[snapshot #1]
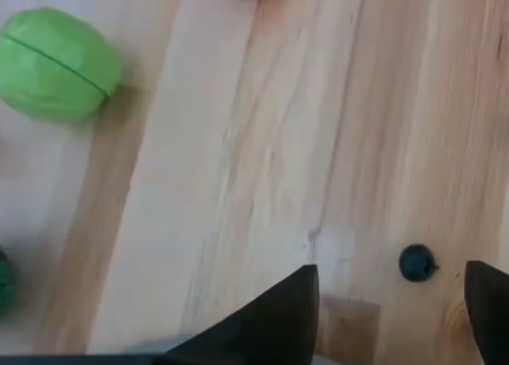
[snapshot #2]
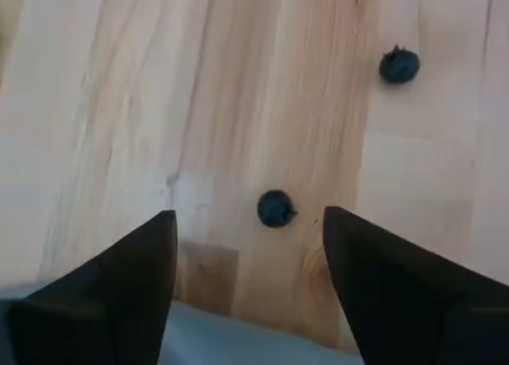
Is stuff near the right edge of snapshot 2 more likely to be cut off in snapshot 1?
yes
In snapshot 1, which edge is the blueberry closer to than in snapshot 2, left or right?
right
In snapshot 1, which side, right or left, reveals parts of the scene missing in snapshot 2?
left
